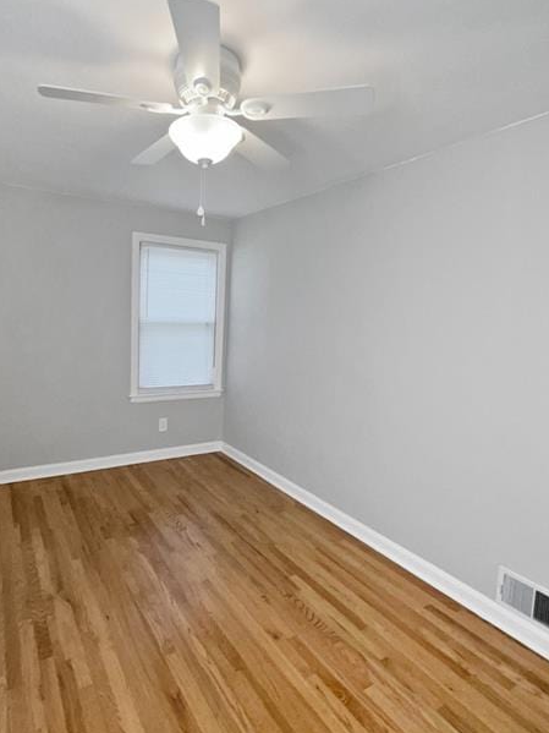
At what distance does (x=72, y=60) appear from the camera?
1799 millimetres

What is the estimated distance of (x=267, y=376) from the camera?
4010mm

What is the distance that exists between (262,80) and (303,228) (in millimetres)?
1679

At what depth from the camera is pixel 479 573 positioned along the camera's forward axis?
88.8 inches

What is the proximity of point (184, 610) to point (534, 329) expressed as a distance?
7.09ft

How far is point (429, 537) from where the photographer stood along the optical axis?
8.28 ft

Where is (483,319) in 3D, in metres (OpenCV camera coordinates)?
(1.05, -0.23, 2.30)

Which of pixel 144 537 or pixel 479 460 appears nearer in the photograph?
pixel 479 460

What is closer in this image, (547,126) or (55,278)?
(547,126)

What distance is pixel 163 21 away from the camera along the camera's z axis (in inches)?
61.0

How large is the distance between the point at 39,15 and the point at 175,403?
329 cm

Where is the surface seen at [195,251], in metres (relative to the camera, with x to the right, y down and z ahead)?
(-0.78, -1.10, 4.43)

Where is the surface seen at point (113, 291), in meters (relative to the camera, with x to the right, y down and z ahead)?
(-1.45, -0.65, 4.03)

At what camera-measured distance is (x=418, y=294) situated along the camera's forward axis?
264cm

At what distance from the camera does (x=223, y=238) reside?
4543mm

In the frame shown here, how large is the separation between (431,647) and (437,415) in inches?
46.3

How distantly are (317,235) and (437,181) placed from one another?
1043 millimetres

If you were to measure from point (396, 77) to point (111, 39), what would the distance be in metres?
1.07

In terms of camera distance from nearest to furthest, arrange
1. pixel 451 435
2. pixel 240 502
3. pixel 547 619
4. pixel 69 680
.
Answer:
1. pixel 69 680
2. pixel 547 619
3. pixel 451 435
4. pixel 240 502

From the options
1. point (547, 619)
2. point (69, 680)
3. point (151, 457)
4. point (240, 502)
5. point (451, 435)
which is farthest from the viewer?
point (151, 457)

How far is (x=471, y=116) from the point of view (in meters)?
2.16

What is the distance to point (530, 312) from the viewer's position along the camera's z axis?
2107 mm

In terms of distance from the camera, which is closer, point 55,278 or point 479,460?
point 479,460
